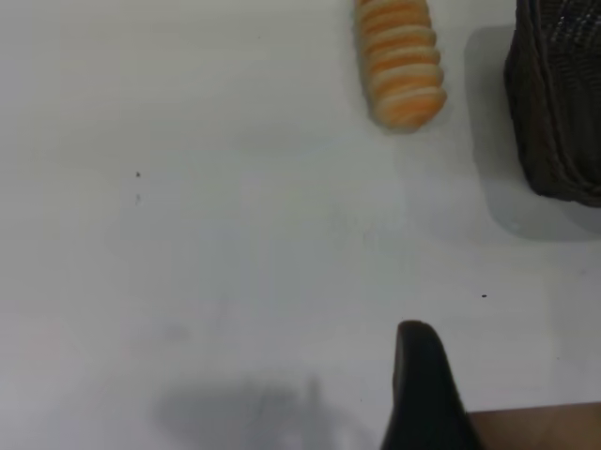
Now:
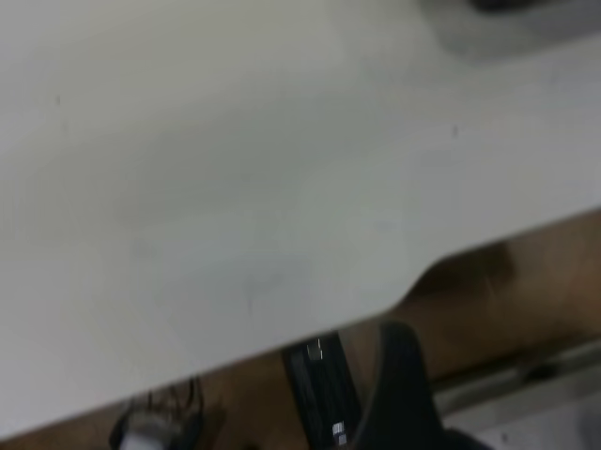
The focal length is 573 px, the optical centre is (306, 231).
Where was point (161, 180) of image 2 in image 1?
[208, 271]
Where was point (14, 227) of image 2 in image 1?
[65, 281]
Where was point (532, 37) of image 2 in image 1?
[572, 227]
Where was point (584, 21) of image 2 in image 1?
out of view
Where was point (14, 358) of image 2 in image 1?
[30, 406]
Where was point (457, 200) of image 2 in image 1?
[472, 361]
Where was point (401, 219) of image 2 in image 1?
hidden
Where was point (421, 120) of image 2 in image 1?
[455, 277]
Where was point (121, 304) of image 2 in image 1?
[141, 379]
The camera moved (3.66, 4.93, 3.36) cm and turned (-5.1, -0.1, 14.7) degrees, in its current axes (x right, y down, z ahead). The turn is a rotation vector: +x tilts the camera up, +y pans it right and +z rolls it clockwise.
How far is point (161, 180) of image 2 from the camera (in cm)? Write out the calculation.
Match in image 1: (208, 271)
Lens distortion: small
With the camera's turn undone = (208, 271) rotated by (5.1, 0.1, -14.7) degrees = (216, 244)
Parallax in y = 244 − 180 = 64 px
Pixels from centre = 244 − 231 = 13 px
Depth = (focal length × move down − pixels from centre × move ahead) / parallax = (573 × 4.93 − 13 × 3.36) / 64 = (2824.89 − 43.68) / 64 = 2781.21 / 64 = 43.5 cm
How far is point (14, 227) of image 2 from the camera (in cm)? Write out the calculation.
Match in image 1: (65, 281)
Lens distortion: small
With the camera's turn undone = (65, 281) rotated by (5.1, 0.1, -14.7) degrees = (82, 289)
Parallax in x = 82 − 14 = 68 px
Pixels from centre = 82 − 306 = -224 px
Depth = (focal length × move right − pixels from centre × move ahead) / parallax = (573 × 3.66 − (-224) × 3.36) / 68 = (2097.18 − (-752.64)) / 68 = 2849.82 / 68 = 41.9 cm
